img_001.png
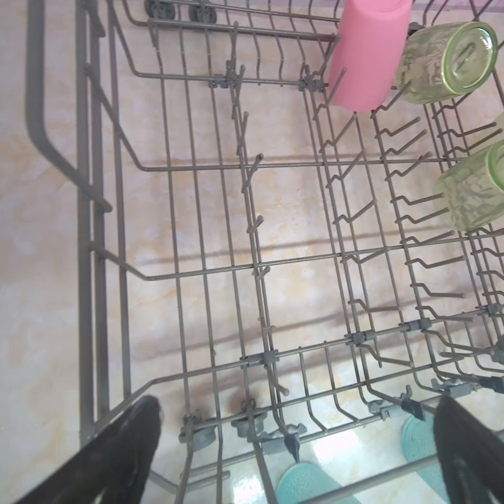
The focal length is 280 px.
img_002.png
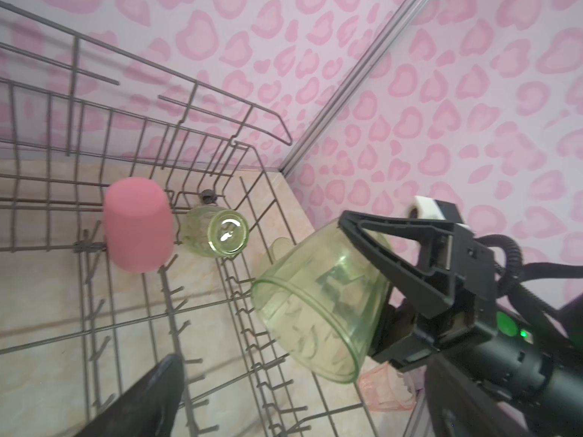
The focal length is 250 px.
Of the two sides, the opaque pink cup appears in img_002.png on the left.
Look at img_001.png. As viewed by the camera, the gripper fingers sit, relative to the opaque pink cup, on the left.
